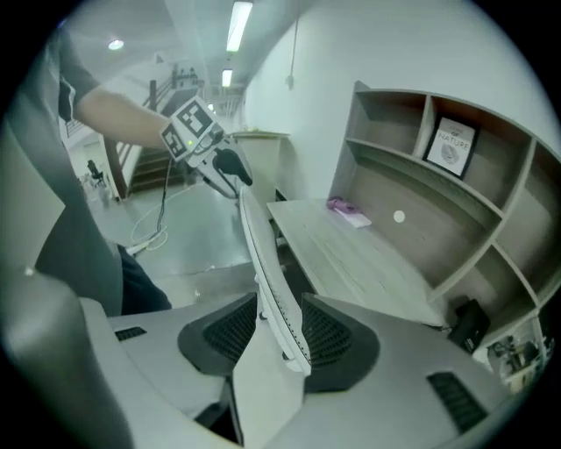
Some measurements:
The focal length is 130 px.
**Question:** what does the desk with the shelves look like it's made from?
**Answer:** it looks like it's made of light wood or a wood-look laminate.

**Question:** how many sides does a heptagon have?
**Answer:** a heptagon has seven sides.

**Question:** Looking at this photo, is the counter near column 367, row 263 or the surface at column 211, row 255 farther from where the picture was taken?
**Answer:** the surface at column 211, row 255

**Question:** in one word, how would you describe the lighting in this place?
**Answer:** bright

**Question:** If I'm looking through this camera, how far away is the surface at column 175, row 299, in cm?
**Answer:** 71.4 cm

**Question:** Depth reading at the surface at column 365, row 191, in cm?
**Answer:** 58.2 cm

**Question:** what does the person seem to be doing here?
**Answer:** they seem to be handling a thin, pale, panel-like object with a gripper device.

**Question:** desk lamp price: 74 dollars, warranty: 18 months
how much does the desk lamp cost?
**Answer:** 74 dollars

